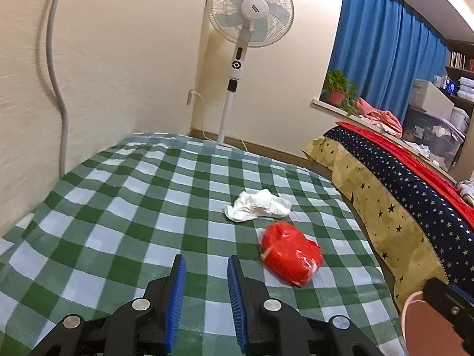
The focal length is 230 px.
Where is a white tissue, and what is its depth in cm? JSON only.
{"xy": [262, 204], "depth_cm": 30.5}
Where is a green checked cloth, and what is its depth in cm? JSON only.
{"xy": [148, 200], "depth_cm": 29.1}
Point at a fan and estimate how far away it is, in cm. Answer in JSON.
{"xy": [251, 21], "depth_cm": 83.4}
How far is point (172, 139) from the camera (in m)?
0.469
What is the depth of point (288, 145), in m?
1.485
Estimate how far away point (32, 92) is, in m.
0.175
